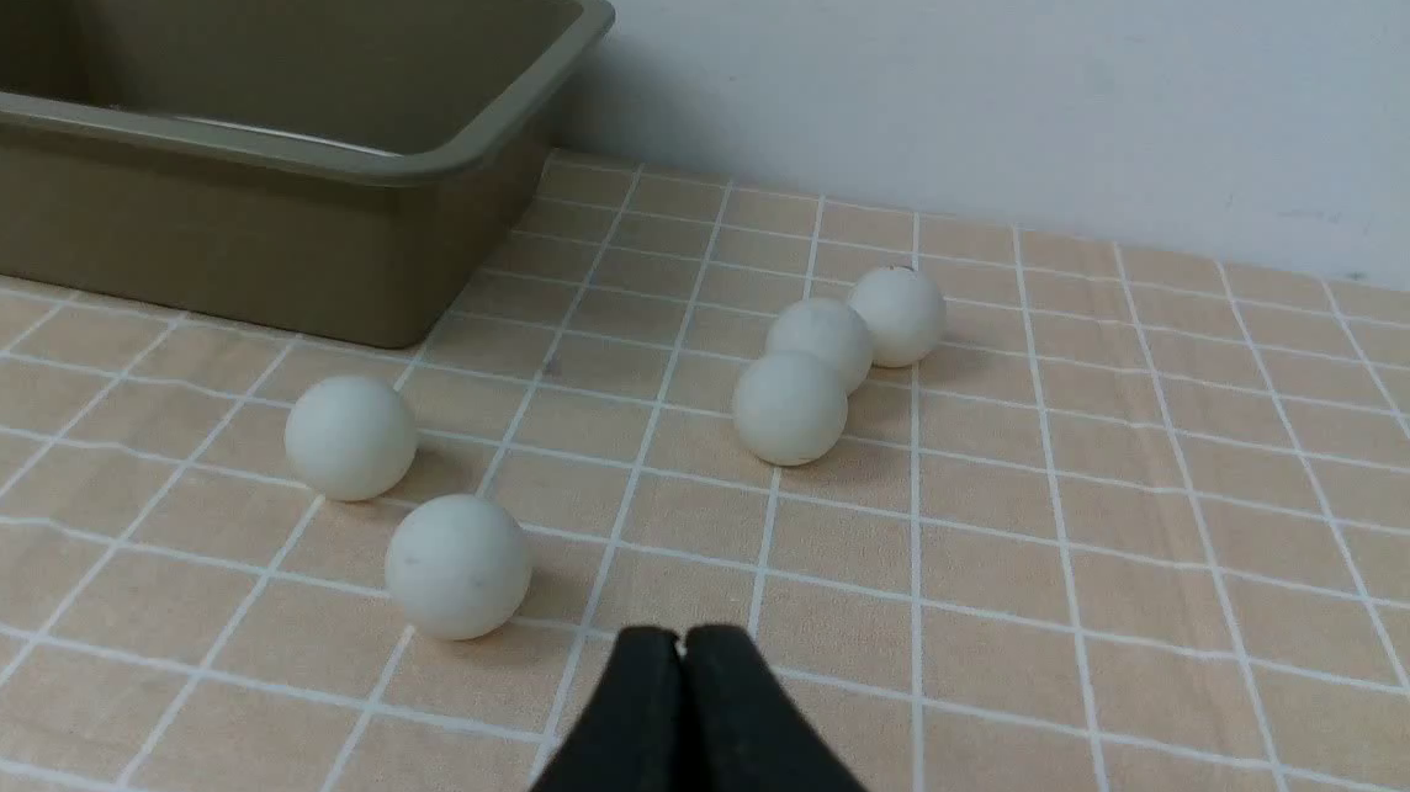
Q1. What's the grasp width for the ball at (459, 561)? (in millimeters) Roughly is fine.
A1. 39 mm

Q2. Tell me the distance between the camera and the ball at (459, 561). (in millimeters) Roughly is fine.
A2. 307 mm

